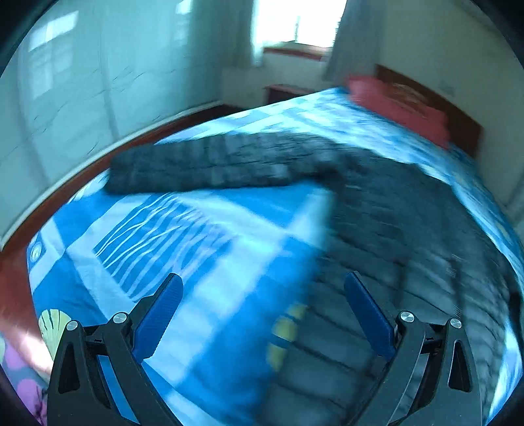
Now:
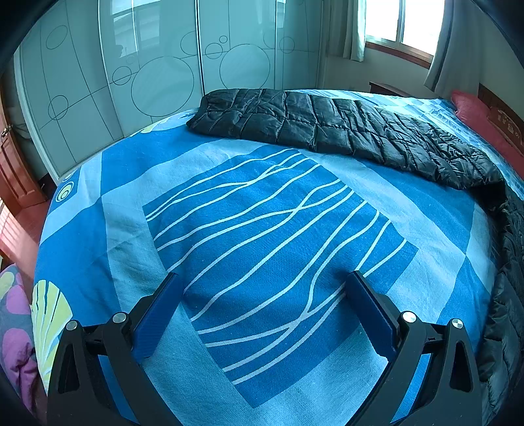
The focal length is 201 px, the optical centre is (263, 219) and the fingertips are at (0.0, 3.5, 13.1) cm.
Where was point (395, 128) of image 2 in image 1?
[241, 153]
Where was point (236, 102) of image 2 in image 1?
[133, 163]
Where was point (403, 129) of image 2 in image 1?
[249, 150]
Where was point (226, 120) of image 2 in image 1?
[127, 181]
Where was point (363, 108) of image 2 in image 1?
[222, 141]
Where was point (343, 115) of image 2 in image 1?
[203, 154]
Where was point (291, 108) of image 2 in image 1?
[169, 160]
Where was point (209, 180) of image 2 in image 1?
[123, 226]
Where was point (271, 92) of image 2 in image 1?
[155, 150]
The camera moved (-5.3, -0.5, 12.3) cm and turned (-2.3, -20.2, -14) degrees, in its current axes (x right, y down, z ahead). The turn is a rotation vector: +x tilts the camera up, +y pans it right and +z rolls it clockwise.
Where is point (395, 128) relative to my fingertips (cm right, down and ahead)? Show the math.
Match in image 1: (241, 153)
Lens distortion: too large to triangulate
Depth ≈ 20.2 cm
Right of the camera ≈ 17.2 cm
Down from the camera ≈ -11.8 cm
From the fingertips = (right, down, depth) - fingertips = (17.2, -11.8, 20.2) - (0.0, 3.5, 13.1) = (17.2, -15.3, 7.1) cm
Between the fingers? no
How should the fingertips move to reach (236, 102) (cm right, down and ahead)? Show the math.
Match in image 1: (133, 163)
Lens distortion: too large to triangulate
Depth ≈ 21.8 cm
Right of the camera ≈ -3.3 cm
Down from the camera ≈ -14.5 cm
From the fingertips = (right, down, depth) - fingertips = (-3.3, -14.5, 21.8) - (0.0, 3.5, 13.1) = (-3.3, -18.0, 8.7) cm
Between the fingers? no
